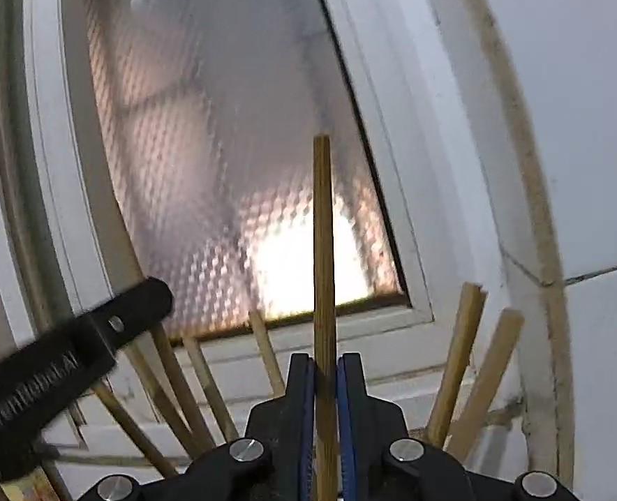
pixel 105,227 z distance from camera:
35 cm.
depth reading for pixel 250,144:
36 cm.
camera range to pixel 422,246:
32 cm.
